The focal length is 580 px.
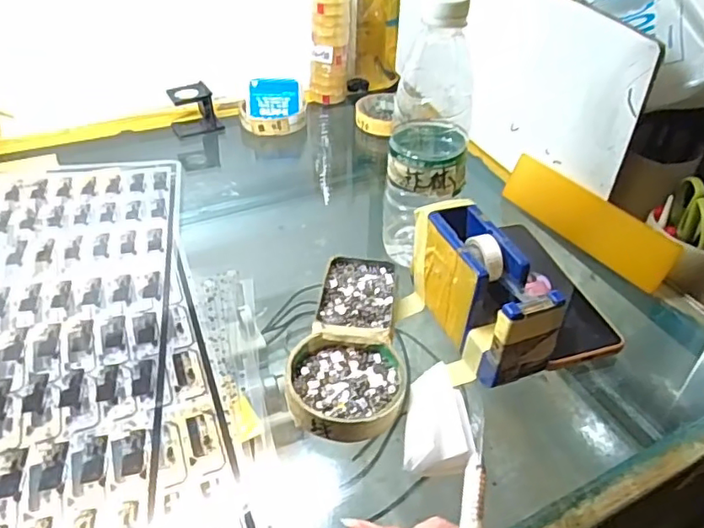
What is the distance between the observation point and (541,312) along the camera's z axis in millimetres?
375

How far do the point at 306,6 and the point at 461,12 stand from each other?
446 mm

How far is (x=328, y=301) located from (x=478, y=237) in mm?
132

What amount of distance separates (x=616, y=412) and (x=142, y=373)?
478 millimetres

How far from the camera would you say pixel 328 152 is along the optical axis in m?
0.857

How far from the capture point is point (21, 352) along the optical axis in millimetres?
432

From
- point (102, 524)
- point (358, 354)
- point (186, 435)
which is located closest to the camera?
point (102, 524)

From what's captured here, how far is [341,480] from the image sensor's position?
35.5 centimetres

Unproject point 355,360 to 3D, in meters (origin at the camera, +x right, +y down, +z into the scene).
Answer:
(0.003, 0.071, 0.430)

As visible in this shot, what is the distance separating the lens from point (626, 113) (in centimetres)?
49.3

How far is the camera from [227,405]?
395mm

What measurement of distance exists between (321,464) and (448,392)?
0.308 feet

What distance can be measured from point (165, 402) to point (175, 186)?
0.914ft

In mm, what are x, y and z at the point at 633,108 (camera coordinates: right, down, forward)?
(241, -134, 486)

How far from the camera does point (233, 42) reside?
2.608ft

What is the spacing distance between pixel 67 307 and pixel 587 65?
49.4cm

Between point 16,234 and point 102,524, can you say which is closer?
point 102,524

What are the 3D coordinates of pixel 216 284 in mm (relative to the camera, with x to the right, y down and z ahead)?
(-113, 17, 493)

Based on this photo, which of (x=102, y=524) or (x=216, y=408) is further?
(x=216, y=408)

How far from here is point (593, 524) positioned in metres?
0.353

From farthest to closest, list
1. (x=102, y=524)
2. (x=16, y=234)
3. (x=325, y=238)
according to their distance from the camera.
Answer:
(x=325, y=238)
(x=16, y=234)
(x=102, y=524)

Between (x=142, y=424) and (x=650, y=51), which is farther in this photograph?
(x=650, y=51)

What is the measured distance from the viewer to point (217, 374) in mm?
417
